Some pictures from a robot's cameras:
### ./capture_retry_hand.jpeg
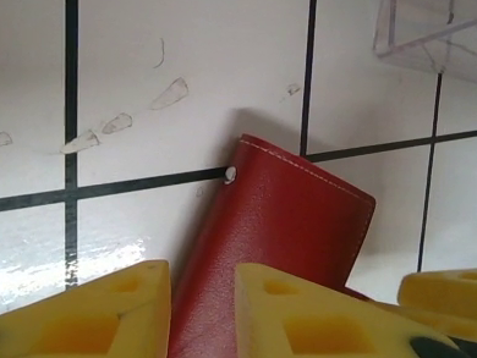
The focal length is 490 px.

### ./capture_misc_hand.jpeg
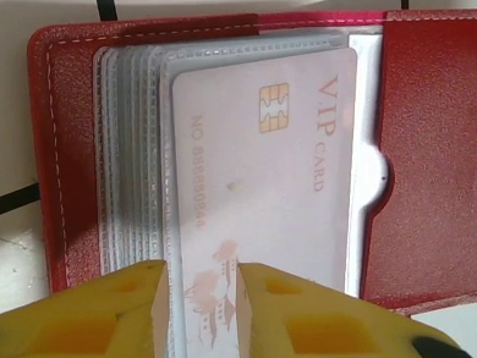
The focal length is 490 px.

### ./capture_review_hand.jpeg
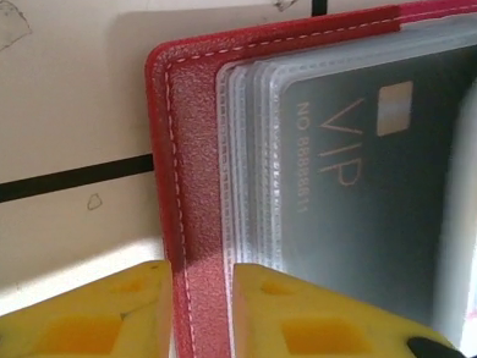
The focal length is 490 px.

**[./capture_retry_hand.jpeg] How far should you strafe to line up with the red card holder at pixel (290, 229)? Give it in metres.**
0.033 meters right.

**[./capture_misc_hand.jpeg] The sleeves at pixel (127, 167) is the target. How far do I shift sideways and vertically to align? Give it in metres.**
0.016 meters left, 0.014 meters up.

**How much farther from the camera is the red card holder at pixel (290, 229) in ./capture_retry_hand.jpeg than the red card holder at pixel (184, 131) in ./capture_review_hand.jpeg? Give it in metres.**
0.082 meters.

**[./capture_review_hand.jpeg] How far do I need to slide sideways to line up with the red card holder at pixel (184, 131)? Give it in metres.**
0.004 meters left.

